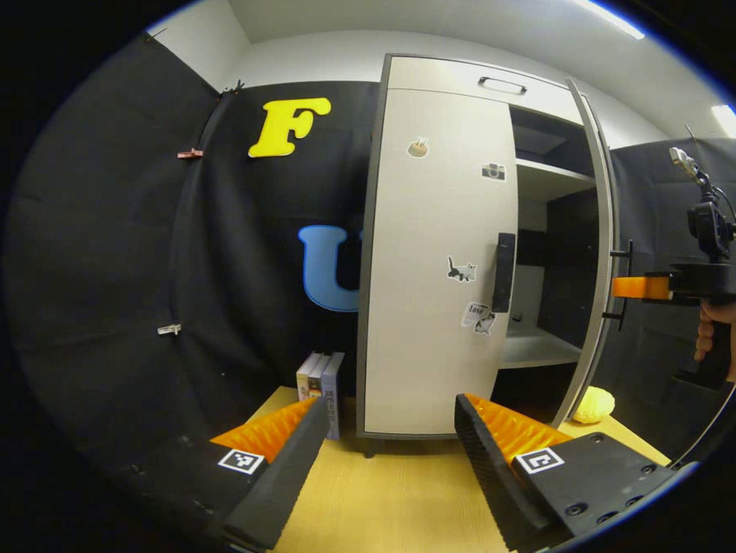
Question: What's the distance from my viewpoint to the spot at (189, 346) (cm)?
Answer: The camera is separated from the spot at (189, 346) by 78.4 cm.

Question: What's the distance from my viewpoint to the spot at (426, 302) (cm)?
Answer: The camera is separated from the spot at (426, 302) by 42.7 cm.

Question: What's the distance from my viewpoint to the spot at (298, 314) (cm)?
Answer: The camera is separated from the spot at (298, 314) by 85.1 cm.

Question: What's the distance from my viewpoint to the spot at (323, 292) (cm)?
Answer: The camera is separated from the spot at (323, 292) by 84.3 cm.

